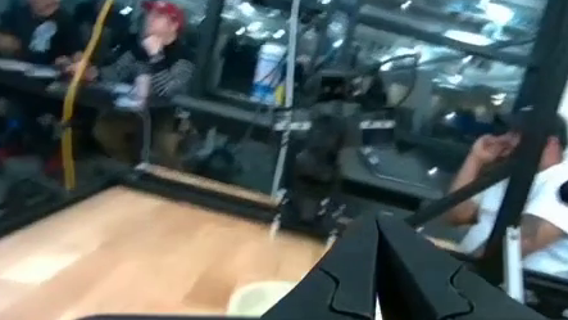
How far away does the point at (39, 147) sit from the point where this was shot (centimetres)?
318.7 centimetres
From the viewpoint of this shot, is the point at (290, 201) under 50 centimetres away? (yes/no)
no
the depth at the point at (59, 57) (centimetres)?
263.9 centimetres
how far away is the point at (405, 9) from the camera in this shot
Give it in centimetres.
388.8 centimetres
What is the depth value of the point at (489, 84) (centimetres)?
394.7 centimetres
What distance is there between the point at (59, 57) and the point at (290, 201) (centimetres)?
236.9 centimetres
